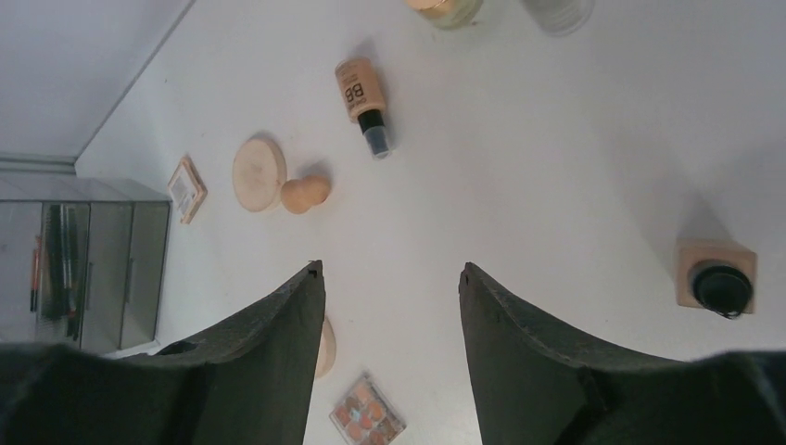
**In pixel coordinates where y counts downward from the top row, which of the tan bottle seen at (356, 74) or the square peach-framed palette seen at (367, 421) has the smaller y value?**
The tan bottle.

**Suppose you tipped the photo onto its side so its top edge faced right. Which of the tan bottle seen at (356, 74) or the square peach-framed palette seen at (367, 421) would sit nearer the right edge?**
The tan bottle.

